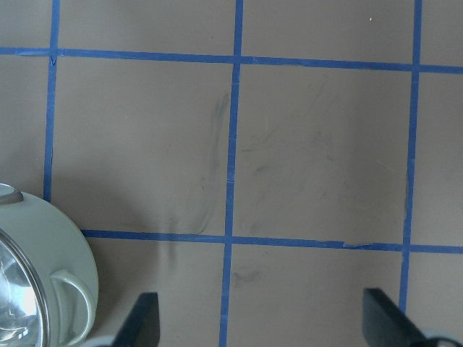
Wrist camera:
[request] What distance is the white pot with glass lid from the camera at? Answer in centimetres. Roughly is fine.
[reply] 32 cm
